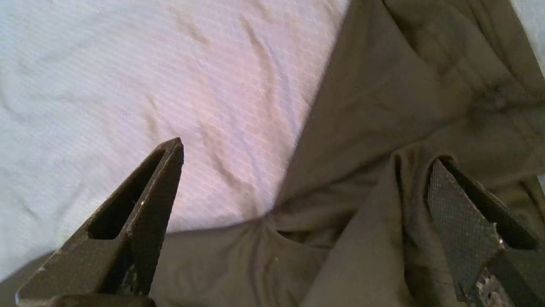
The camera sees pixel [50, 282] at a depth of 6.0 centimeters.
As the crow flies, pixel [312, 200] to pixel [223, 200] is 9.4 centimeters.
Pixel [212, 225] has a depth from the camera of 28.1 centimeters.
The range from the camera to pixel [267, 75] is 26.6 centimeters.
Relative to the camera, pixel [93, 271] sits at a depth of 6.2 centimeters.
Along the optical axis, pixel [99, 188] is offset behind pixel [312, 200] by 13.2 centimeters.
